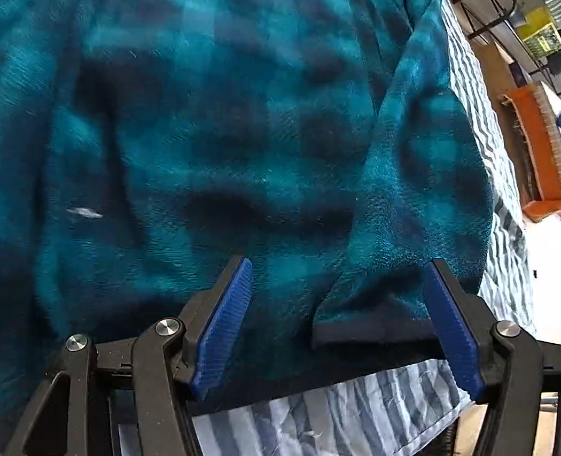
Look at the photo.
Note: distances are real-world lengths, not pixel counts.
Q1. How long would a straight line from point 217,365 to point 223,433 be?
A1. ~70 mm

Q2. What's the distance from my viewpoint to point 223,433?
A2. ~128 mm

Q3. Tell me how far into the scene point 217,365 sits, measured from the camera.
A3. ~86 mm

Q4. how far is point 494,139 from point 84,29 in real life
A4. ~456 mm

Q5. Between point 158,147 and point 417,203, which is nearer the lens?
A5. Point 158,147

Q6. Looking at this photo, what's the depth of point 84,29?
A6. ~108 mm

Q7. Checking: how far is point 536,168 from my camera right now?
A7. ~1288 mm

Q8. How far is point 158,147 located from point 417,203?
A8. ~135 mm

